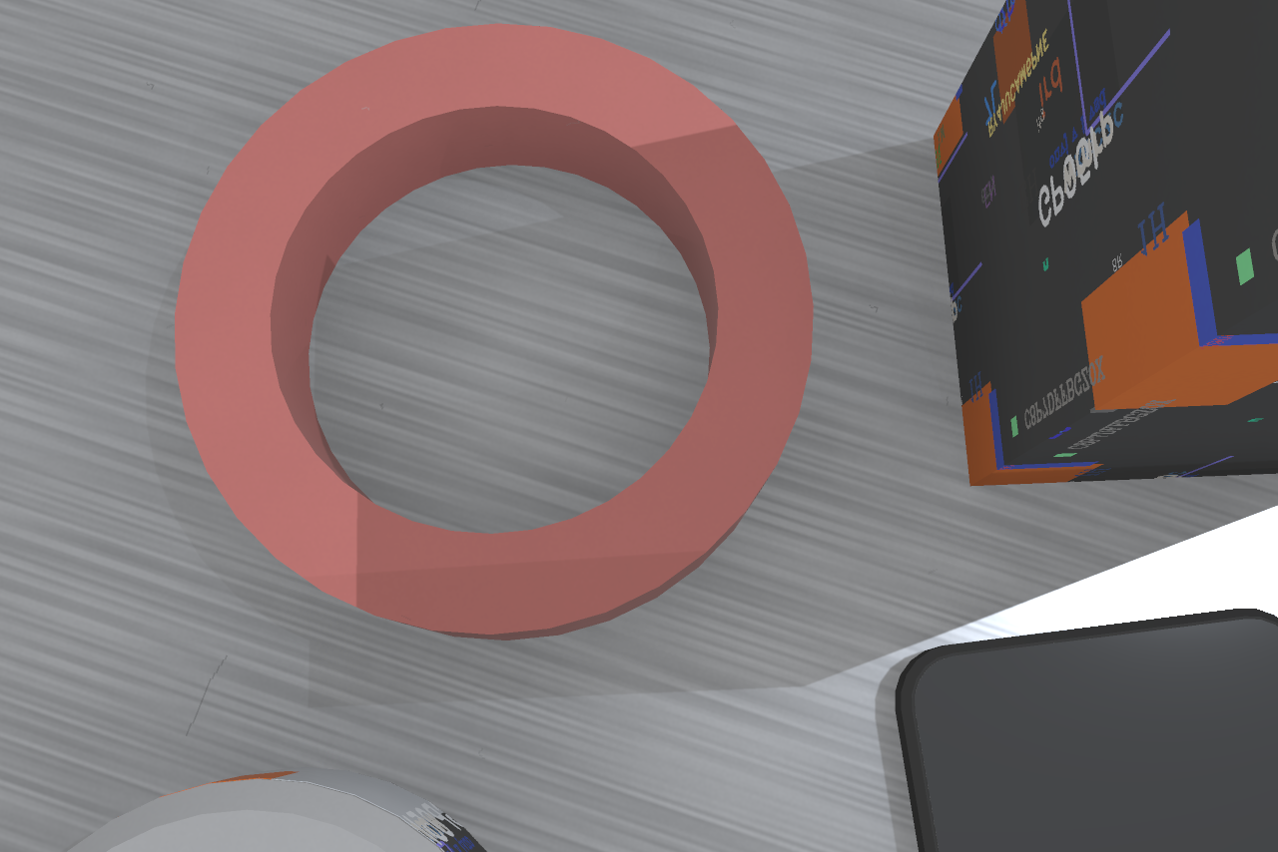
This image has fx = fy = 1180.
Give the depth of point 795,207 relative to the camera. (in centimeters) A rough figure will do. Just the number. 23
Point 203,612 vs point 1085,235: how much deeper into the scene is the first in centimeters? A rough figure will do. Just the number. 5
I'm wondering how far point 365,74 is from point 203,612. (in centimeters) A rough figure will do. Just the number. 10
Can you tell how far point 365,74 is from the camera in centimeters? A rough figure will do. Just the number. 21
How far off is point 1137,793 from whoever took this picture in centimeters? A rough figure will do. Just the number. 20
What distance is there between point 795,207 and point 1136,675 in centimeters? A rough figure will do. Just the number. 11
i need the depth for point 1136,675
(in centimeters) A rough figure will do. Just the number. 20
